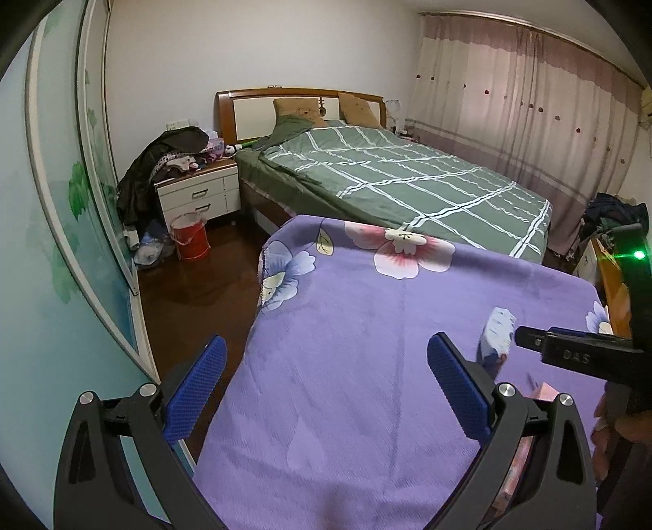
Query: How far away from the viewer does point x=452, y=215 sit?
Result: 0.884 meters
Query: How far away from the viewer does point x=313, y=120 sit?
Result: 1.793 meters
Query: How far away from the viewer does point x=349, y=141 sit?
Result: 1.800 meters
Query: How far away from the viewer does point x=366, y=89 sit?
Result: 2.221 meters
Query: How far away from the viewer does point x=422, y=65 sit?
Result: 2.253 meters
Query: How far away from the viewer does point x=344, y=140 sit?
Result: 1.793 meters
